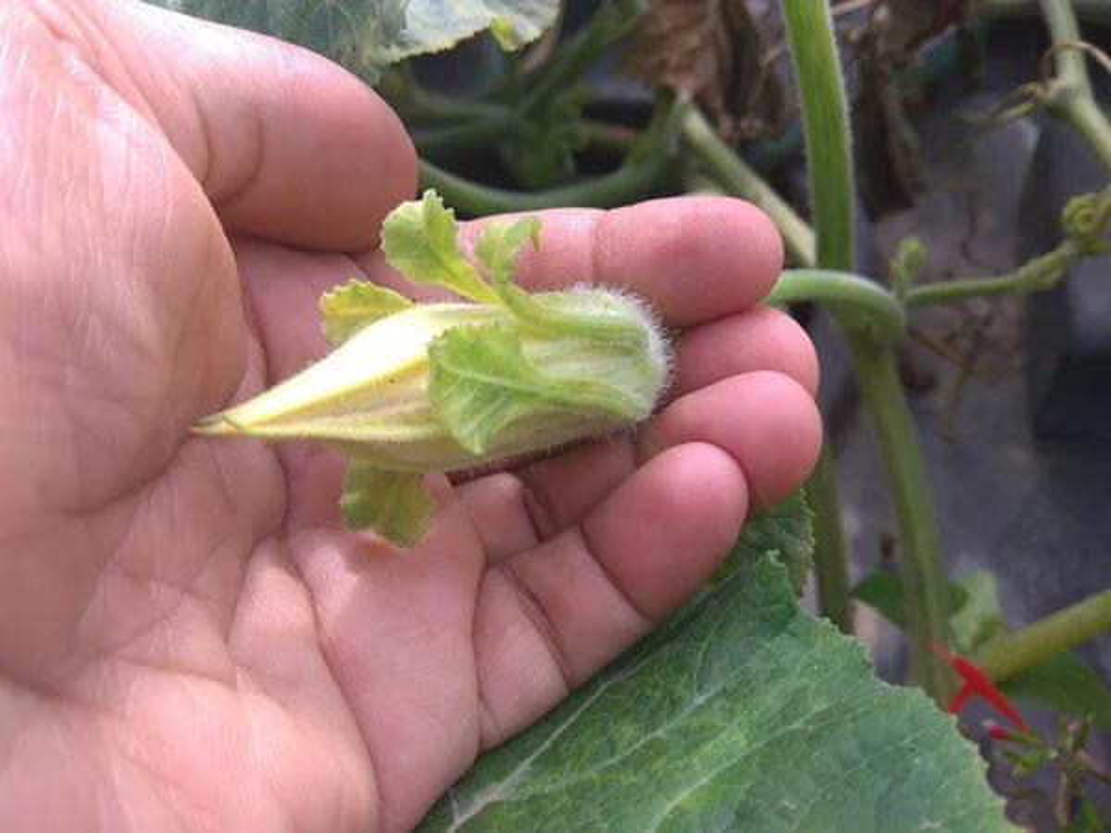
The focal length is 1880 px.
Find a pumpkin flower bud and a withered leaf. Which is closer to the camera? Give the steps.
Pumpkin flower bud: pixel (458, 369), depth ≈ 25.7 cm
Withered leaf: pixel (882, 132), depth ≈ 40.5 cm
Depths: 25.7 < 40.5
Answer: pumpkin flower bud
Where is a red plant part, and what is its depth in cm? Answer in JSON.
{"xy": [976, 685], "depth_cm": 33.4}
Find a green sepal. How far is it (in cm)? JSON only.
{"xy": [506, 385], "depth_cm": 26.3}
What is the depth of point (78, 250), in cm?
25.6
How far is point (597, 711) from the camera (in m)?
0.280
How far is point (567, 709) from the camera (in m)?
0.285
